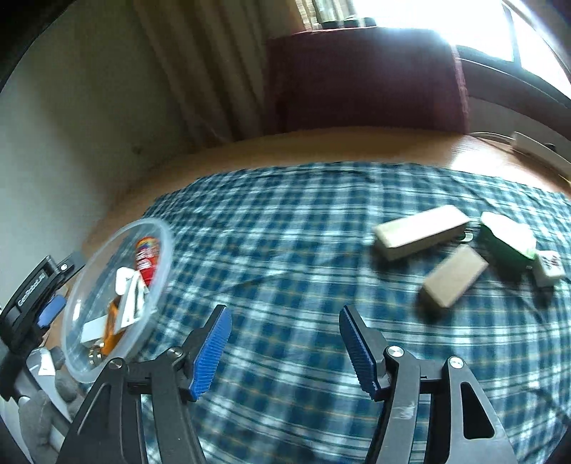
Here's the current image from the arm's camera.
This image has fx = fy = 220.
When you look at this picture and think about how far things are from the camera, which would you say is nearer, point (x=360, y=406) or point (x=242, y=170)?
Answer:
Point (x=360, y=406)
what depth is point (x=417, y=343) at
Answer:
Around 4.5in
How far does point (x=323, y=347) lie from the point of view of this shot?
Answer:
Around 5.1in
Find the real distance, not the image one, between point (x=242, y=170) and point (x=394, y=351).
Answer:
Around 13.3in
